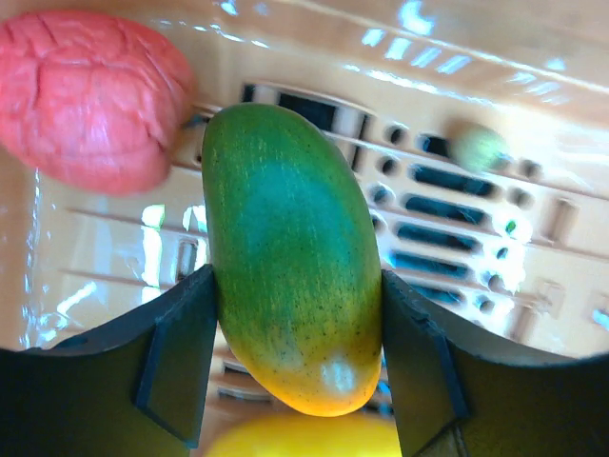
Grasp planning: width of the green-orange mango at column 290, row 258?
0.056m
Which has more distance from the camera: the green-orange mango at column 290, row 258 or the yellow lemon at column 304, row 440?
the yellow lemon
